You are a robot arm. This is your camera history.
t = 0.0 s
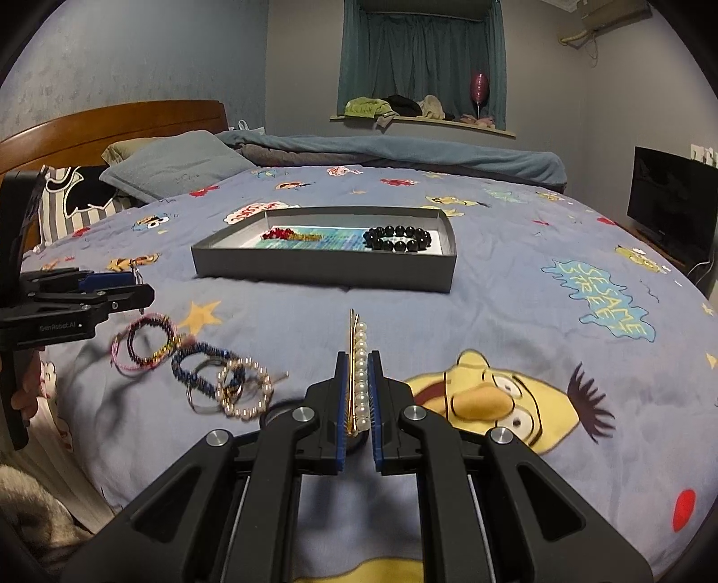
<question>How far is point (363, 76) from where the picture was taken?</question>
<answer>205.3 centimetres</answer>
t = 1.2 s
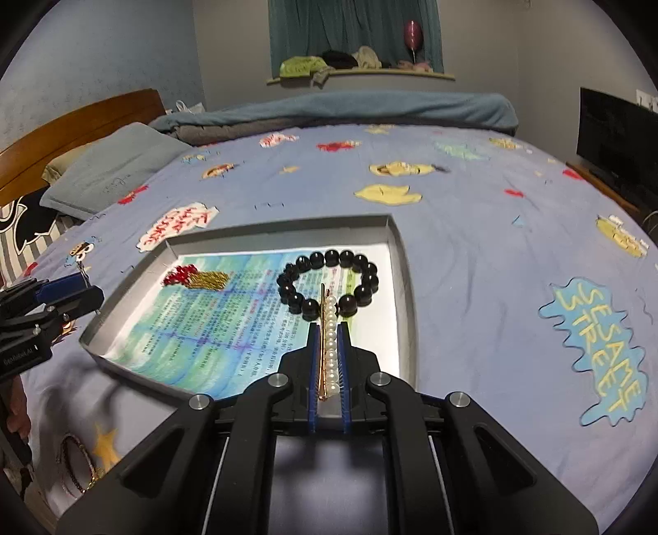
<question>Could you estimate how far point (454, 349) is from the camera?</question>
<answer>15.3 centimetres</answer>
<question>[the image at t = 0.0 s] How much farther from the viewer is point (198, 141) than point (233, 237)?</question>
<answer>66.5 centimetres</answer>
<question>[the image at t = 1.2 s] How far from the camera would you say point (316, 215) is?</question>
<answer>33.5 centimetres</answer>
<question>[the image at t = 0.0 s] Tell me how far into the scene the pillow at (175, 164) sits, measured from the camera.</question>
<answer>83.9 centimetres</answer>
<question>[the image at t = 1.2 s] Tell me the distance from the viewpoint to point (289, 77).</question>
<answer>171.5 centimetres</answer>
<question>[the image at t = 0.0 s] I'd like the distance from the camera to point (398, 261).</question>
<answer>23.6 centimetres</answer>
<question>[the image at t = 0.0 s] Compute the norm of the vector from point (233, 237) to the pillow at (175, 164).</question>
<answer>83.0 centimetres</answer>
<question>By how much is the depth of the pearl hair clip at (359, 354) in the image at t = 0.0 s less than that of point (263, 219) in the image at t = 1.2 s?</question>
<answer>22.0 centimetres</answer>
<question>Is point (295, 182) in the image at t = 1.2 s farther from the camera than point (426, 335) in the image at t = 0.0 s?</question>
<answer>yes</answer>
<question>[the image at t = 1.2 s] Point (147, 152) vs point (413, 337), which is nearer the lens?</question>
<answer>point (413, 337)</answer>
